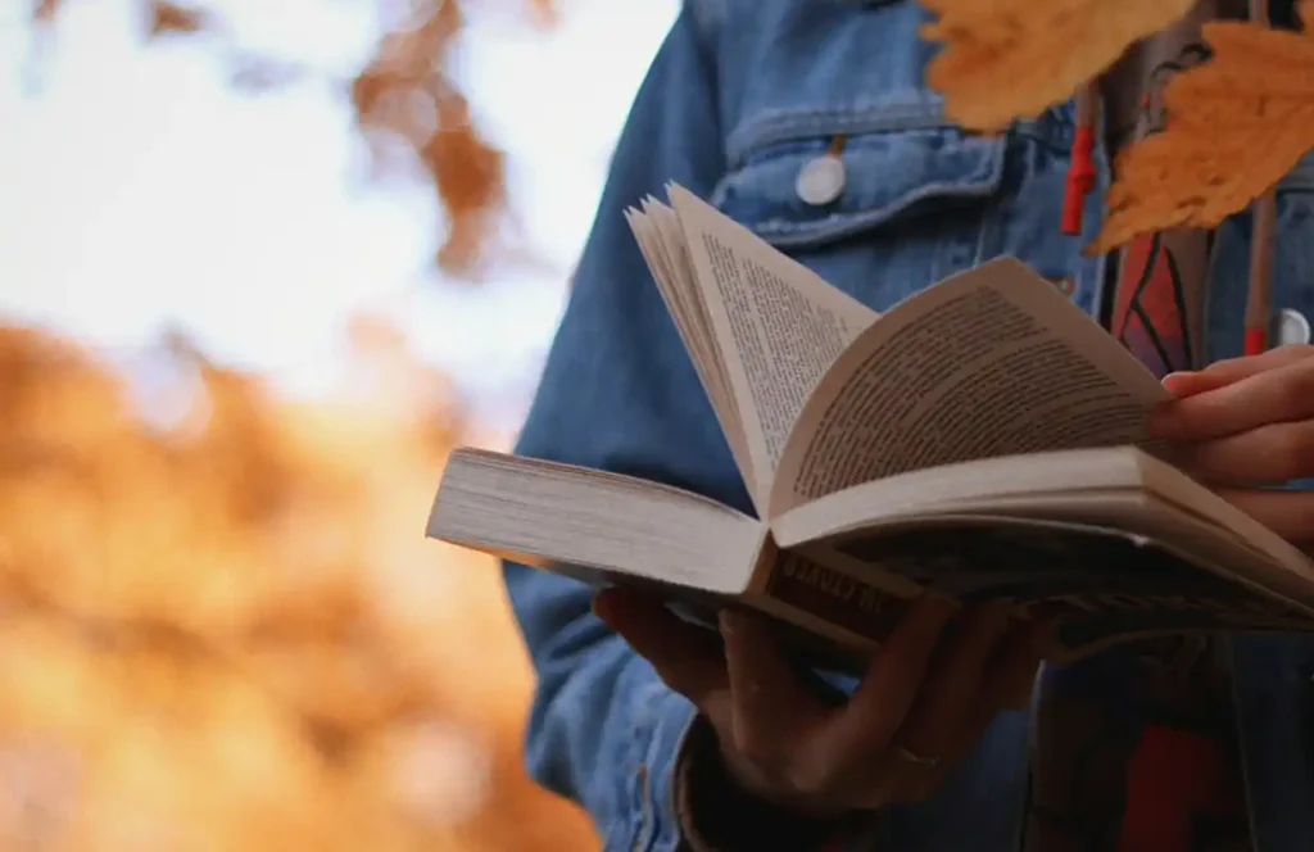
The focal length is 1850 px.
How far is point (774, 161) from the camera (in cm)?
84.5
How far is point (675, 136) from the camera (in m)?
0.90
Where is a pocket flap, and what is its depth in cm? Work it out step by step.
Location: (865, 182)
Endpoints: (715, 204), (1001, 157)
Size in the image = √((1001 - 715)² + (204 - 157)²) = 290 px
Actual size ≈ 13.0 cm
Distance from the camera = focal length × actual size / size in the image = 1850 × 13.0 / 290 = 82.9 cm
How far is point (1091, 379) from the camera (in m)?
0.53
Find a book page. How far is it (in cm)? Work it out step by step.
Location: (968, 385)
Endpoints: (789, 436), (1120, 347)
Size in the image = √((1120 - 789)² + (436 - 347)²) = 343 px
Actual size ≈ 9.8 cm
Distance from the camera = focal length × actual size / size in the image = 1850 × 9.8 / 343 = 52.9 cm
